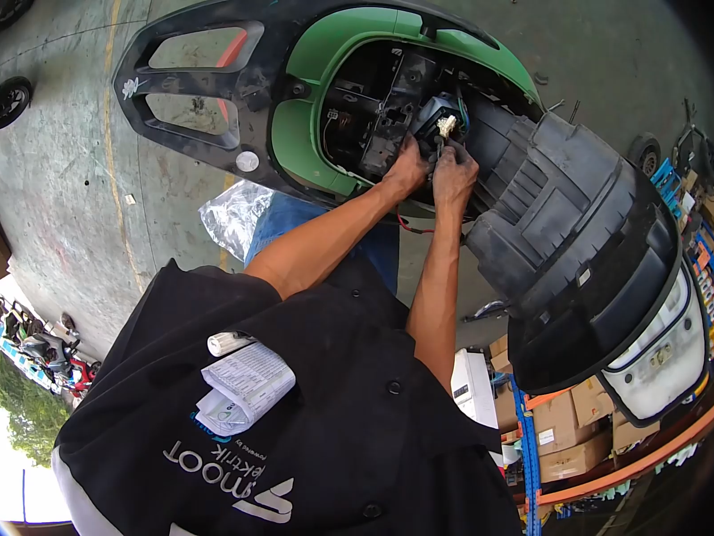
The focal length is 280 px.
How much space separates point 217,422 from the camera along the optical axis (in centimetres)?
14.1

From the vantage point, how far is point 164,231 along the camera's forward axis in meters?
1.435

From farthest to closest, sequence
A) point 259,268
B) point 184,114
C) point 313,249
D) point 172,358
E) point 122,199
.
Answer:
1. point 122,199
2. point 184,114
3. point 313,249
4. point 259,268
5. point 172,358

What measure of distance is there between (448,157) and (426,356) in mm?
286

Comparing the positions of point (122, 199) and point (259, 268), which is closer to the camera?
point (259, 268)

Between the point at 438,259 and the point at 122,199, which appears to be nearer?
the point at 438,259

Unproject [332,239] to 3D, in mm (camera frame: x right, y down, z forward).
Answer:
(-30, -35, 341)

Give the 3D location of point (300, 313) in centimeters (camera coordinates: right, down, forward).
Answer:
(-4.6, 3.7, 22.2)

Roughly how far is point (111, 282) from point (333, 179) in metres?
2.599

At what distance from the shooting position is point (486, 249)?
37.1 cm

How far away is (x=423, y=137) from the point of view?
0.441 metres

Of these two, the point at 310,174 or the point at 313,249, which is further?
the point at 310,174

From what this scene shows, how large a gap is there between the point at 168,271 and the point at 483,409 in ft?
9.756

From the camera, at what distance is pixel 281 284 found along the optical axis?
29.3 cm

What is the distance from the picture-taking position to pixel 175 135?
0.267 meters

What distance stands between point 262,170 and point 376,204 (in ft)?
0.555

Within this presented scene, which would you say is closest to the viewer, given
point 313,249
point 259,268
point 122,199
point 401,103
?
point 259,268

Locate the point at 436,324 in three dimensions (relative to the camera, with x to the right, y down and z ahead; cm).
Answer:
(11.1, 7.8, 36.5)

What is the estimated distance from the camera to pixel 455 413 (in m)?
0.275

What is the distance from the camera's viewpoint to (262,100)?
0.878 feet

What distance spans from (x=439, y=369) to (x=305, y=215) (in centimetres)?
33.5

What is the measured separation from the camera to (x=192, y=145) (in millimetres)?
287

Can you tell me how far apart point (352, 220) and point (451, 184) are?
0.155m
